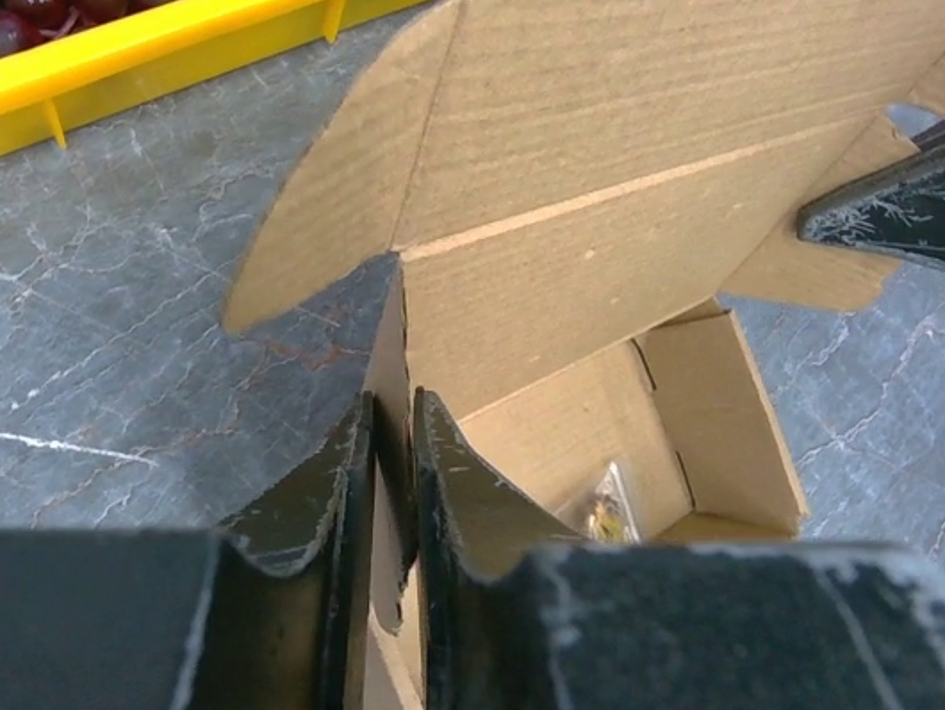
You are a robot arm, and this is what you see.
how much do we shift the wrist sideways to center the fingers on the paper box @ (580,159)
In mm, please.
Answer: right: 37
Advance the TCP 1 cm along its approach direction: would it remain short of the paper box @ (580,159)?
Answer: yes
